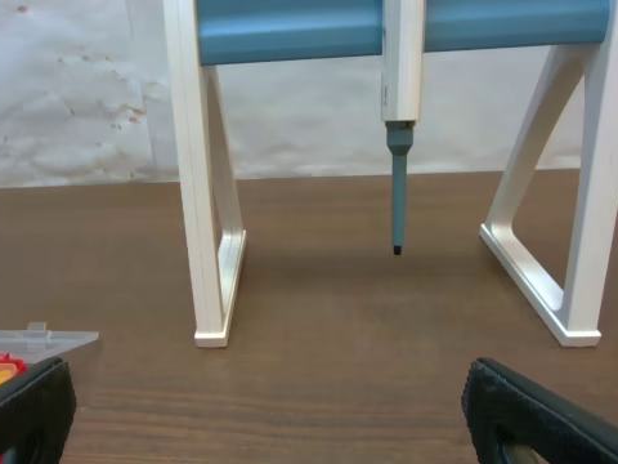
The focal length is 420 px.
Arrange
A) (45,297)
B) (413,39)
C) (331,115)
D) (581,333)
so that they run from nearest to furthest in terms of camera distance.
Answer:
(413,39), (581,333), (45,297), (331,115)

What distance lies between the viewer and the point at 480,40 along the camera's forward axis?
27.9cm

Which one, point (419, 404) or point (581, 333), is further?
point (581, 333)

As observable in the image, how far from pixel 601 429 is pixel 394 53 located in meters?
0.236

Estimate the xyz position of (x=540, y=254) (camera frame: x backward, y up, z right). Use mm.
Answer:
(-440, -22, 227)

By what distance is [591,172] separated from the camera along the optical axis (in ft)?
0.964

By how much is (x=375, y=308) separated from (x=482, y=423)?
0.914 feet

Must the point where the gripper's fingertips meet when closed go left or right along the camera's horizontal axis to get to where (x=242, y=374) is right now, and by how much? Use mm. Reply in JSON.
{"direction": "left", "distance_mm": 40}

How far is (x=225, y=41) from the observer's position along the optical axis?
0.277 meters

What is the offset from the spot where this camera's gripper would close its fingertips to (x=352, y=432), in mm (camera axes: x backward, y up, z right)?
(-172, -96, 36)

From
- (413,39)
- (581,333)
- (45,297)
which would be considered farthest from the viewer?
(45,297)

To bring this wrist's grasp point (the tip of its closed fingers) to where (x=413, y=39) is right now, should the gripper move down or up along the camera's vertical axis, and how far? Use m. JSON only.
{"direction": "up", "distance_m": 0.145}

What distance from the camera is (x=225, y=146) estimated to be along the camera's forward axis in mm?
382

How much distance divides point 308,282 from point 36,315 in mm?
254

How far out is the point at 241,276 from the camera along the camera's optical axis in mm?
415

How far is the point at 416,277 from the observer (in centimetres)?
41.0

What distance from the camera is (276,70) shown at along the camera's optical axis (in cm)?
55.3

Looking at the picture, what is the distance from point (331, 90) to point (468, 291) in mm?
317

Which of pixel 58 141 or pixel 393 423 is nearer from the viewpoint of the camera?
pixel 393 423

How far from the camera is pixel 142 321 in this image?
1.174 ft

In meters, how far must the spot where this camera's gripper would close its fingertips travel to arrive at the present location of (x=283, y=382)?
0.220

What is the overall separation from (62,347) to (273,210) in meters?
0.284

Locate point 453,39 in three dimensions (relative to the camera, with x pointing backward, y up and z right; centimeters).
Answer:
(-27.8, 12.2, 9.1)

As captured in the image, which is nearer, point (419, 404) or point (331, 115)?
point (419, 404)

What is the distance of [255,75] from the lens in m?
0.554

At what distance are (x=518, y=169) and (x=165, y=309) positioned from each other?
1.143 feet

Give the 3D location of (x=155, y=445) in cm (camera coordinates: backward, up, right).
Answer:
(-26.0, -13.7, -9.9)
